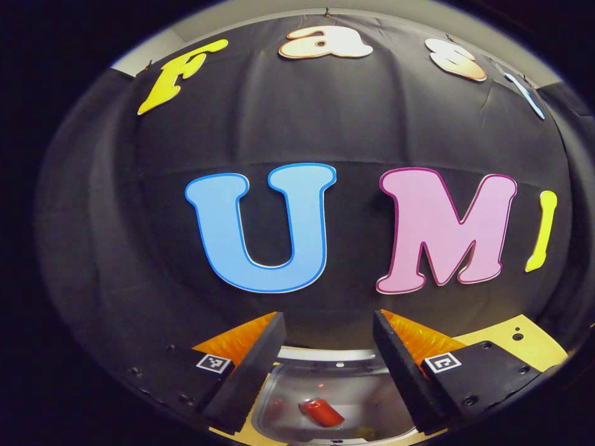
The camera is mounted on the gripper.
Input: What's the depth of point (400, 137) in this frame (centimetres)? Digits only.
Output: 30.4
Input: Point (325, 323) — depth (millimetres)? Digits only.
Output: 463
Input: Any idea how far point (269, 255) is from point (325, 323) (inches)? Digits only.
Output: 10.4
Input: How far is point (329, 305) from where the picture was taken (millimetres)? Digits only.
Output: 437
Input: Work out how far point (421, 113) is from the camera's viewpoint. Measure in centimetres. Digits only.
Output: 28.1
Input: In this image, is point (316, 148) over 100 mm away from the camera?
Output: yes
